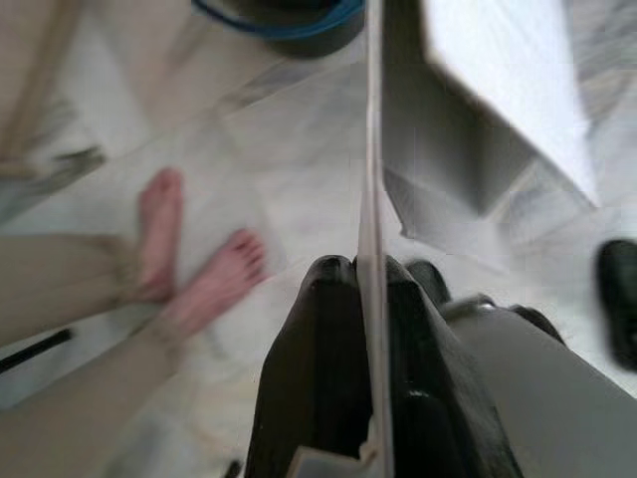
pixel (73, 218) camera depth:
32 inches
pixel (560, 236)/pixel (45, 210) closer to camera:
pixel (560, 236)
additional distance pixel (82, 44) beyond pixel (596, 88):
9 inches
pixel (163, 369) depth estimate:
22 inches
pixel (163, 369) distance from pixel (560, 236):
24 inches
